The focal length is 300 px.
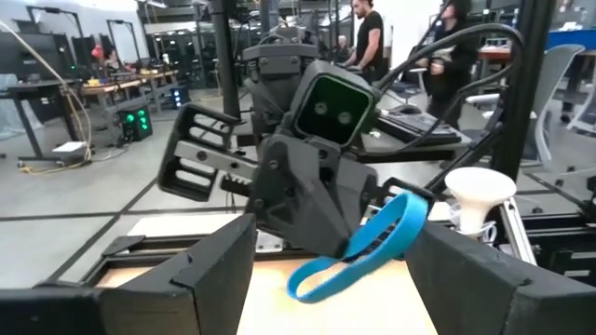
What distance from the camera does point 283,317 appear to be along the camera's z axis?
44.0cm

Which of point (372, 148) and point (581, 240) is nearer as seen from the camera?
point (581, 240)

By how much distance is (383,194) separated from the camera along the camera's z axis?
0.22 m

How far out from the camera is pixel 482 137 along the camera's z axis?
0.49m

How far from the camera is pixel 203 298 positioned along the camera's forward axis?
0.207 ft

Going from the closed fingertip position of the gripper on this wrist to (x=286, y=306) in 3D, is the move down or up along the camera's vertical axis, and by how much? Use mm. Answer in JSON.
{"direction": "down", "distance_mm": 188}

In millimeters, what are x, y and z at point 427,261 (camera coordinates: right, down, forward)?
(37, 26, 86)

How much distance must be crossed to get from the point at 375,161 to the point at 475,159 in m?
0.44

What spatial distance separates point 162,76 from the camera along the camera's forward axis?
524.8 cm

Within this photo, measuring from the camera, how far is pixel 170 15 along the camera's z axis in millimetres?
5027

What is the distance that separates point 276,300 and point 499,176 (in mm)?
392

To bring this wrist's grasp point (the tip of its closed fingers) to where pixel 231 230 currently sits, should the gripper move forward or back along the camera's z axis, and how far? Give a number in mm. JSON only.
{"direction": "back", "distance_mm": 21}

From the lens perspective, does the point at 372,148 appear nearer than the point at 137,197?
Yes

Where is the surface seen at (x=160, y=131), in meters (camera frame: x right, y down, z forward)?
(-2.201, -0.612, 4.733)

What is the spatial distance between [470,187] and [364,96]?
32.8cm

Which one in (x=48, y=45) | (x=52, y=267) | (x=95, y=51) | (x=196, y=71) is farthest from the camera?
(x=196, y=71)

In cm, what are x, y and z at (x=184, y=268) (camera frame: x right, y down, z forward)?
(-2.5, 2.1, 6.5)

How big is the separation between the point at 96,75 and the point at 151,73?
1073 mm

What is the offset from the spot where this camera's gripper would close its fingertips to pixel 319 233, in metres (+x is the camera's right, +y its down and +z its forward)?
(-0.001, 0.010, 0.030)

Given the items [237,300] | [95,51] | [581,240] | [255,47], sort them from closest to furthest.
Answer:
[237,300], [255,47], [581,240], [95,51]

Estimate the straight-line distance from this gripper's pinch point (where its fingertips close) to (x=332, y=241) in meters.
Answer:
0.03

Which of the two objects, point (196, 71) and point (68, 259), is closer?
point (68, 259)

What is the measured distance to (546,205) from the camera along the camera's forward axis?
7.381 ft

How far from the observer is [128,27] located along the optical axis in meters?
4.79

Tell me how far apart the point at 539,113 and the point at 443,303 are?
2.13 meters

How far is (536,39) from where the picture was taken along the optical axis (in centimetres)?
42.6

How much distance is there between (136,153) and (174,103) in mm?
2019
